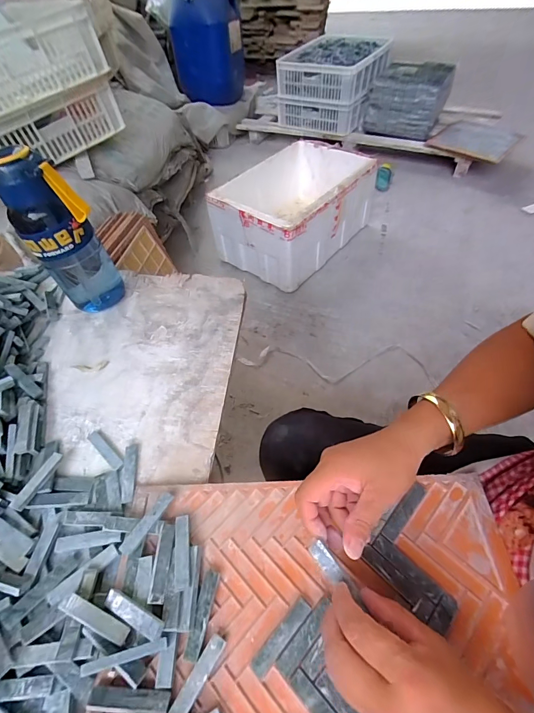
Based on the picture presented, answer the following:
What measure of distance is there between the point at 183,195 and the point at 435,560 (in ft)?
4.513

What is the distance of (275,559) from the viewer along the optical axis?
329 millimetres

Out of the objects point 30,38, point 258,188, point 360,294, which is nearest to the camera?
point 30,38

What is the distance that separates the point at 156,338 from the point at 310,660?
398 millimetres

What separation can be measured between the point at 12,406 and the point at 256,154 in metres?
1.935

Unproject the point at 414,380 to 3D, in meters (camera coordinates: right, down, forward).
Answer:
(0.401, 0.064, 0.936)

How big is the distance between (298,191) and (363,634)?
57.86 inches

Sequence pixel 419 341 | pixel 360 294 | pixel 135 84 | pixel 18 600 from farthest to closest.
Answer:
1. pixel 135 84
2. pixel 360 294
3. pixel 419 341
4. pixel 18 600

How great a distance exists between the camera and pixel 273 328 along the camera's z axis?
1.072 m

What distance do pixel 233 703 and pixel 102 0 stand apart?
5.705 ft

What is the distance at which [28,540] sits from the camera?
0.338m

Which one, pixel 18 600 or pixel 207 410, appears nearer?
pixel 18 600

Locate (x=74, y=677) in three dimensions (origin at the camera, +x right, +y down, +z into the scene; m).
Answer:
(-0.154, 0.257, 0.283)

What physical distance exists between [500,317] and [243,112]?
1808 mm

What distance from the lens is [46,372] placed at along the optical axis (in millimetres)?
468

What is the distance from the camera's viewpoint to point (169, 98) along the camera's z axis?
1.749m

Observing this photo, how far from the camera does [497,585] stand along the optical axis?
300 mm

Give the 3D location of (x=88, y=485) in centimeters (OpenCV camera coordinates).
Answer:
(-19.4, 14.0, 37.8)

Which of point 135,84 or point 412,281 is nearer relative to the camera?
point 412,281

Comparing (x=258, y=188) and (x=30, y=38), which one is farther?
(x=258, y=188)

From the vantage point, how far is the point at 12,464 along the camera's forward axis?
377mm

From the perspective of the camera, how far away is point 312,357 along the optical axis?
3.285ft

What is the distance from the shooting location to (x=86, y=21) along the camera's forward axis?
734 millimetres
